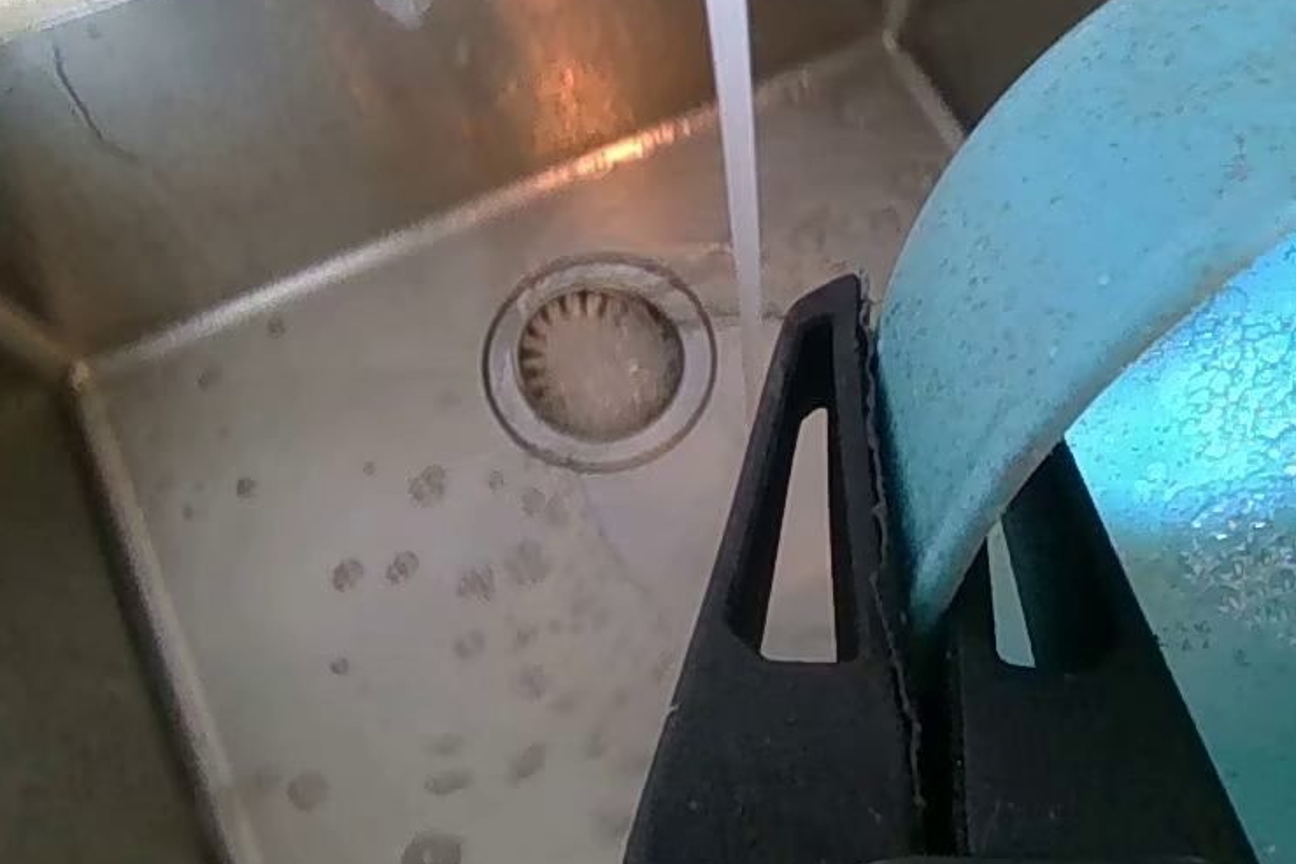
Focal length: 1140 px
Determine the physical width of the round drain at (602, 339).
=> 4.6in
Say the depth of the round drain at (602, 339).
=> 23.0in
